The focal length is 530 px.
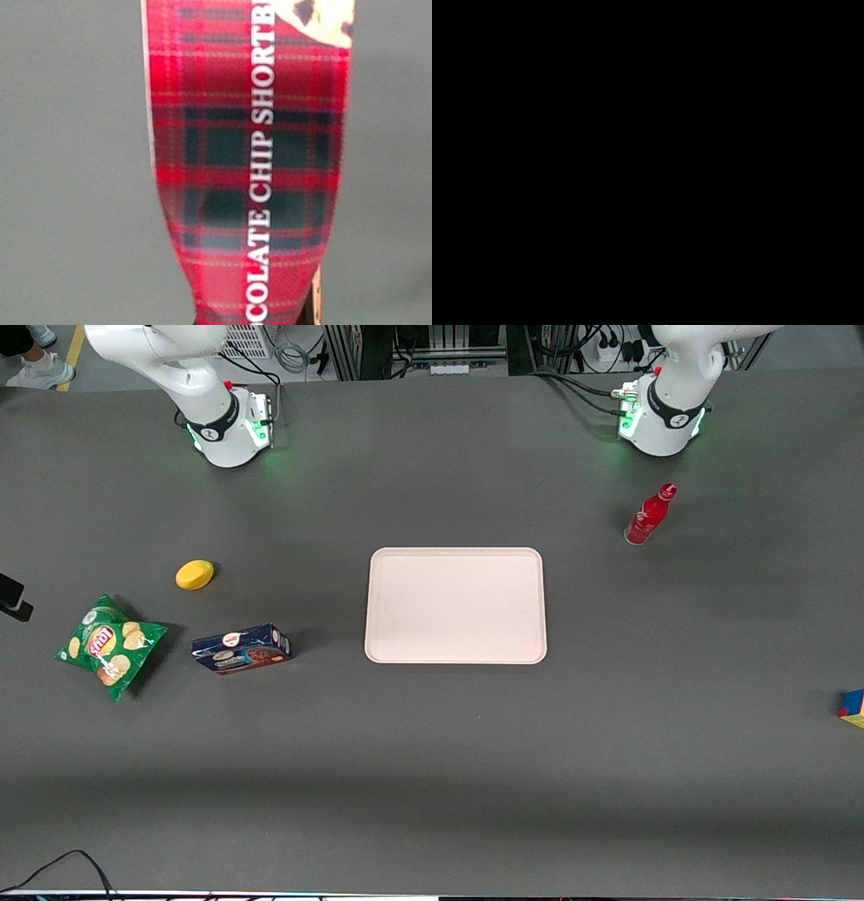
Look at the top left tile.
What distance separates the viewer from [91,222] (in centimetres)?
59.3

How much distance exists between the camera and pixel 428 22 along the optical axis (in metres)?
0.485

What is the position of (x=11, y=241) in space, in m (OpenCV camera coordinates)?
(-0.217, 0.084, 0.610)

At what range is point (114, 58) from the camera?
1.736ft

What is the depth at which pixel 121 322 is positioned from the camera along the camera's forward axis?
2.079ft

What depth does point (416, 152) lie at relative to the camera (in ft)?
1.739

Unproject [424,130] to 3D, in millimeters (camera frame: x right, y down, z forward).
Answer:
(215, -33, 521)

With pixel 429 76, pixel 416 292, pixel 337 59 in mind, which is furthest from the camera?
pixel 416 292

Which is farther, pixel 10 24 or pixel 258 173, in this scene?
pixel 10 24

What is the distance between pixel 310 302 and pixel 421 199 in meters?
0.454

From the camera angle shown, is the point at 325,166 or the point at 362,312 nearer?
the point at 325,166

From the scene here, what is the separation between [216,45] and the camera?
0.340 feet

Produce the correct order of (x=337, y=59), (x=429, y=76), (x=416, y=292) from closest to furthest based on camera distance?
(x=337, y=59) → (x=429, y=76) → (x=416, y=292)

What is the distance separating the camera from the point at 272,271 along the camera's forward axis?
0.118 meters

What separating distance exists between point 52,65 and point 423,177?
394 millimetres

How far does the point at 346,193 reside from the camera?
55.3cm

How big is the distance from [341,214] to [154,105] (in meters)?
0.480

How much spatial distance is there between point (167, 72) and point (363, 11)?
42.9cm

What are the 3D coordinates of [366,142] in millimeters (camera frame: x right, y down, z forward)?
(156, -21, 532)

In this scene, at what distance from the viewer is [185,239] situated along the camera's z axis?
0.119 meters

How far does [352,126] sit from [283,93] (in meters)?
0.442

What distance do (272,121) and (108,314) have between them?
0.569 metres

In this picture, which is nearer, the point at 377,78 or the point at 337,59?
the point at 337,59
